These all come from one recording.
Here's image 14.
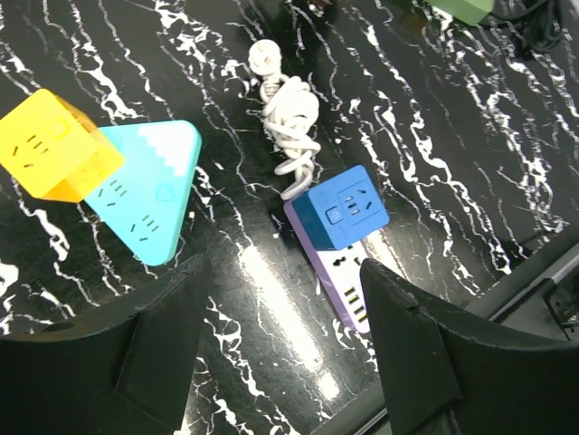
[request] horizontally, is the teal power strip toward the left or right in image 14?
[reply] left
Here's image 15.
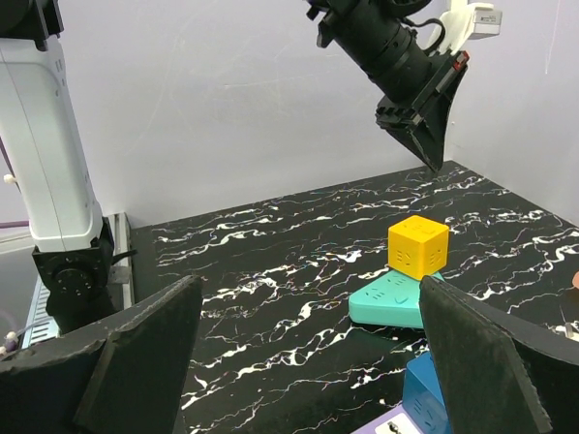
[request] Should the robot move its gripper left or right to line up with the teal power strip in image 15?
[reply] right
